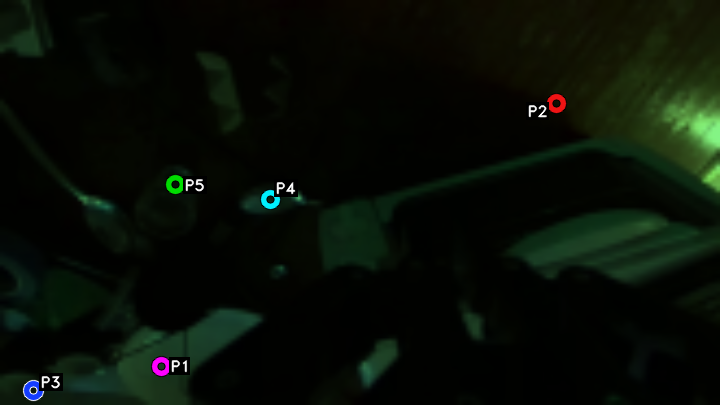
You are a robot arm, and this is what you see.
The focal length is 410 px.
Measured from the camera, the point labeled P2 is 18.9 inches away.
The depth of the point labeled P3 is 19.4 inches.
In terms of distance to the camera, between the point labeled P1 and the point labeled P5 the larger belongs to the point labeled P1.
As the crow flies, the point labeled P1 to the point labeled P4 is 11.9 inches.
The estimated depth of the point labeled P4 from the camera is 17.5 inches.
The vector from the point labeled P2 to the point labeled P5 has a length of 16.7 inches.
